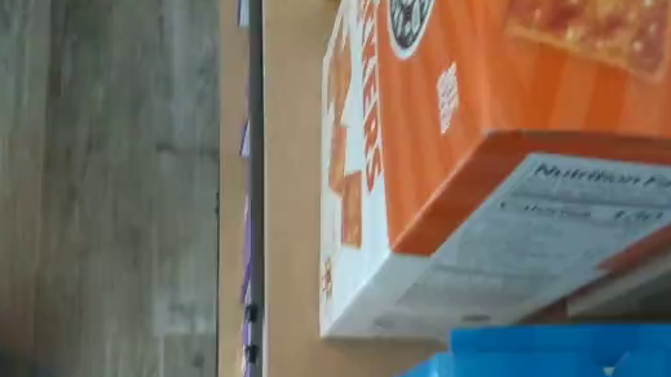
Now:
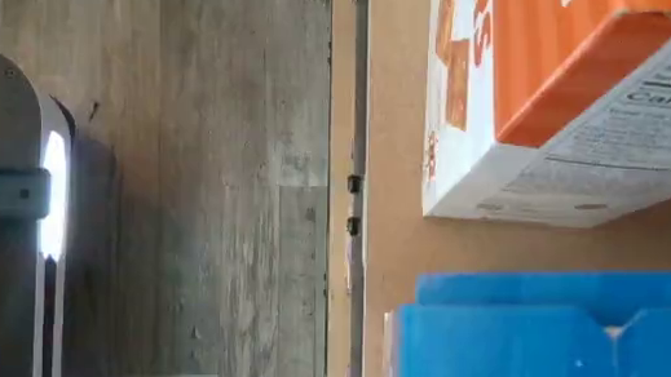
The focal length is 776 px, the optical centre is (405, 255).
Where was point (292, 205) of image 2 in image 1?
[178, 354]
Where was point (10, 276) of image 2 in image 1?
out of view
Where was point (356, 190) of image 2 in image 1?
[253, 319]
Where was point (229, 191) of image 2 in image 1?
[111, 342]
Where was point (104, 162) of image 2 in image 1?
out of view
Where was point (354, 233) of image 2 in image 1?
[253, 360]
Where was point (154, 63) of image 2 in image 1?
[34, 217]
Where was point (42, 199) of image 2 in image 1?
out of view
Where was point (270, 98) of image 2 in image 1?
[156, 247]
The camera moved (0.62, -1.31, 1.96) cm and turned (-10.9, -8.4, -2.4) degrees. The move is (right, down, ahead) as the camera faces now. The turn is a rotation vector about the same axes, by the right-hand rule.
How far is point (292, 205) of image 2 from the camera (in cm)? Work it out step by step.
Match in image 1: (178, 354)
Lens distortion: small
With the camera's turn undone = (178, 354) rotated by (10.9, 8.4, 2.4) degrees = (298, 198)
Disparity in y = 198 - 205 = -7 px, too small to triangulate
Depth by eye: about 103.1 cm
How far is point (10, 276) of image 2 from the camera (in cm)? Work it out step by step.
Match in image 1: out of view, so can't triangulate
Depth by eye: about 66.6 cm
